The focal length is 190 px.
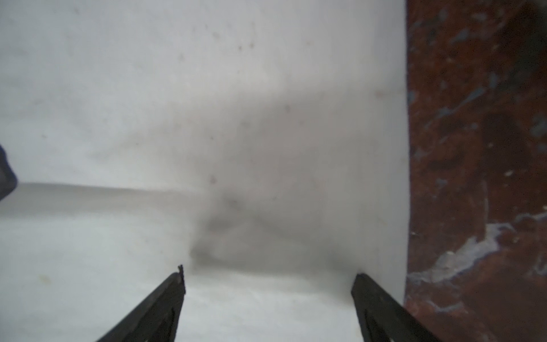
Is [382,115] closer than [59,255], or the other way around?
[382,115]

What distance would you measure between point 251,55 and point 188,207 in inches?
2.87

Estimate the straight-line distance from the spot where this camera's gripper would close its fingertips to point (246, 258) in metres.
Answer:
0.015

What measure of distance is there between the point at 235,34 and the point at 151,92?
0.142ft

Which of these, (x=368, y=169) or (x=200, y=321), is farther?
(x=200, y=321)

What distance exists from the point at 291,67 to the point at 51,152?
0.120m

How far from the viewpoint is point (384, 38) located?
0.079 metres

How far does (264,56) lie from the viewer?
0.080 m

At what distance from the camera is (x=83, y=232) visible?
10.2cm

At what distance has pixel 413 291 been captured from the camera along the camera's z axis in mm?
99

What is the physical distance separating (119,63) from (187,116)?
3.5 centimetres

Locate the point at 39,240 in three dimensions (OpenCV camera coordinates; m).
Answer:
(-0.125, 0.035, 0.105)

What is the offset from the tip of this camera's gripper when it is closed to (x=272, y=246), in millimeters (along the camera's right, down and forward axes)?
(4, -14, 6)

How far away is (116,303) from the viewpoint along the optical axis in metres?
0.112

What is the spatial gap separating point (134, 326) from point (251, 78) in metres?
0.094

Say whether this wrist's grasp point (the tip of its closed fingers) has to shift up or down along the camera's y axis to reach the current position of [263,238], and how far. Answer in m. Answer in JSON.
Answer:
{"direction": "up", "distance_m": 0.018}

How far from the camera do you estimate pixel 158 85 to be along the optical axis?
8.4 cm

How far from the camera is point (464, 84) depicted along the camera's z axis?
0.080 m

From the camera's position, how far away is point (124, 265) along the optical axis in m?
0.107

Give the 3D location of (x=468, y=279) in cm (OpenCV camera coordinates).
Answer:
(10.1, 5.0, 9.6)

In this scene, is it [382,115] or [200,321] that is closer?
[382,115]

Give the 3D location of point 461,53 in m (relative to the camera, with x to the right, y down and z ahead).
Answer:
(0.079, -0.045, 0.078)

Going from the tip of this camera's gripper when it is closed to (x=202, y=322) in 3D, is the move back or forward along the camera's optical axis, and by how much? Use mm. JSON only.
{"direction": "forward", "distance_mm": 19}

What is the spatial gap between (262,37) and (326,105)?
0.123ft

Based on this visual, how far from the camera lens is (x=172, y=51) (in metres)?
0.081
